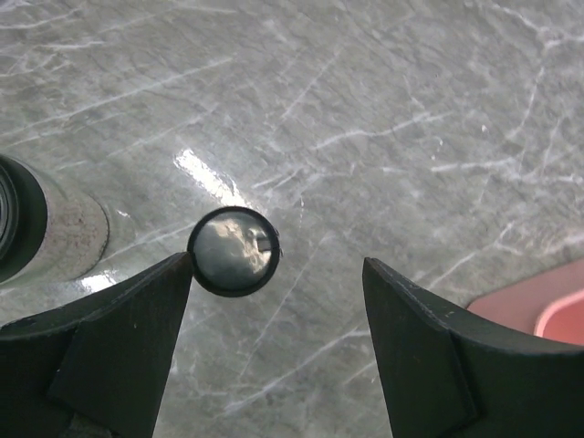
Checking the point at column 462, row 111 against the point at column 31, row 266, the farther from the camera turns out to be the point at column 462, row 111.
Between the point at column 319, row 185 and the speckled bottle at column 64, row 234, the lens is nearest to the speckled bottle at column 64, row 234.
Between the point at column 88, row 297 and the point at column 481, row 236, the one more in the foreground is the point at column 88, row 297.
The extra depth of the point at column 568, row 57 over the point at column 165, row 178 is 8 centimetres.
